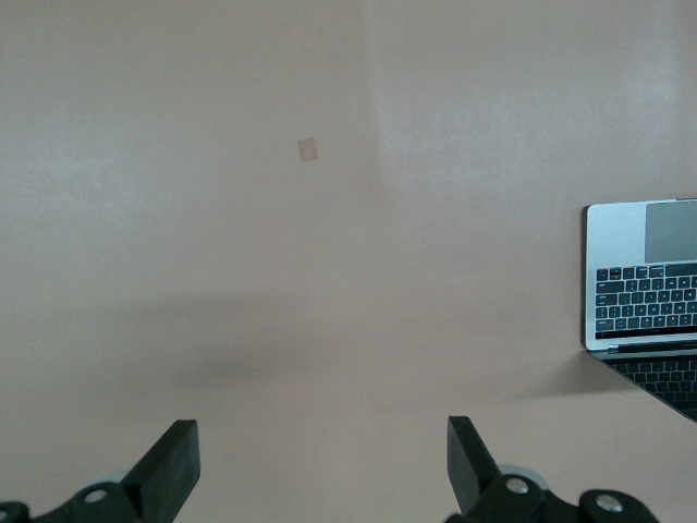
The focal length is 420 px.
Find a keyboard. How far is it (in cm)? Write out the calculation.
Position in the image: (647, 300)
Edge pixels: (643, 266), (648, 334)
Span in pixels = √((648 − 643)² + (334 − 266)²) = 68 px
True span ≈ 10.1 cm
Distance = focal length × true span ÷ span in pixels = 420 × 10.1 ÷ 68 = 62.4 cm
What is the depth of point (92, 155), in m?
0.571
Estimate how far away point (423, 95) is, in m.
0.565
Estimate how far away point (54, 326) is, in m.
0.601
